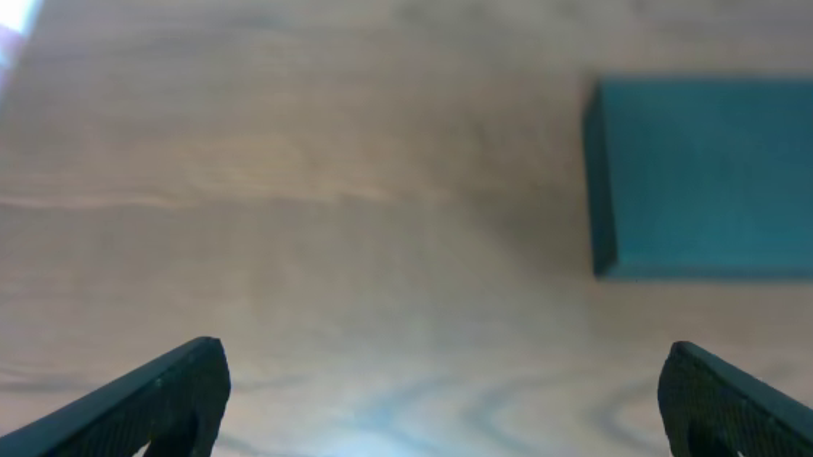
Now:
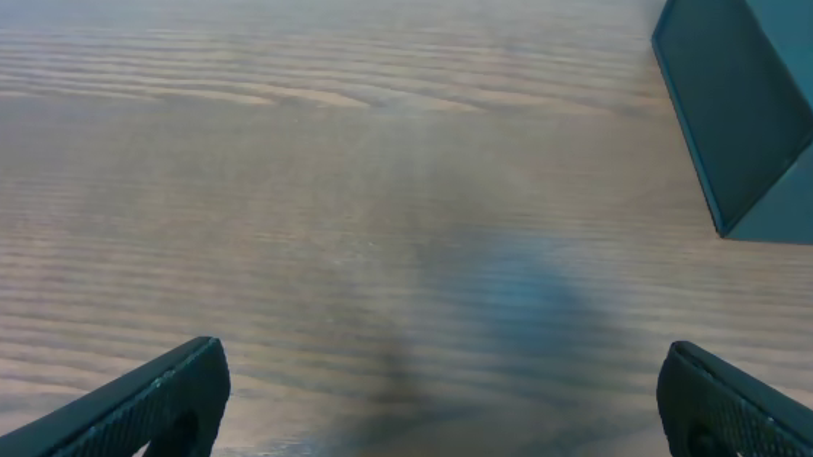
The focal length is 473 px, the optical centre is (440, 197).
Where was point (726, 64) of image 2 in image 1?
[603, 189]
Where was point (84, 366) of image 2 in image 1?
[286, 368]
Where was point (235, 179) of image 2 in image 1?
[331, 259]
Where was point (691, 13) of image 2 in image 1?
[596, 134]
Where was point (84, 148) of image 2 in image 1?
[243, 243]
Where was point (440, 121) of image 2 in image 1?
[442, 208]
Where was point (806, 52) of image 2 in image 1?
[631, 206]
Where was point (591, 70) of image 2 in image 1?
[538, 157]
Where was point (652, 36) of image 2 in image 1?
[583, 122]
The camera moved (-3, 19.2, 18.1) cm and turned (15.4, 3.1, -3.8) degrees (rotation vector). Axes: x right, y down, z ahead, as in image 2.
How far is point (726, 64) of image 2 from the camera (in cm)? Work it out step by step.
Match in image 1: (603, 189)
Lens distortion: small
Corrected for the turn = (603, 189) rotated by (-15.4, -3.1, 3.8) degrees = (576, 328)
Parallax in y = 328 − 64 = 264 px
Pixels from centre = 328 − 197 = 131 px
Depth = (focal length × move down − pixels from centre × move ahead) ÷ parallax = (473 × 19.2 − 131 × 18.1) ÷ 264 = (9081.6 − 2371.1) ÷ 264 = 6710.5 ÷ 264 = 25.4 cm
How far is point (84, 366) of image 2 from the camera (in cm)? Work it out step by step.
Match in image 1: (286, 368)
Lens distortion: small
Corrected for the turn = (286, 368) rotated by (-15.4, -3.1, 3.8) degrees = (214, 523)
Parallax in y = 523 − 366 = 157 px
Pixels from centre = 523 − 197 = 326 px
Depth = (focal length × move down − pixels from centre × move ahead) ÷ parallax = (473 × 19.2 − 326 × 18.1) ÷ 157 = (9081.6 − 5900.6) ÷ 157 = 3181 ÷ 157 = 20.3 cm
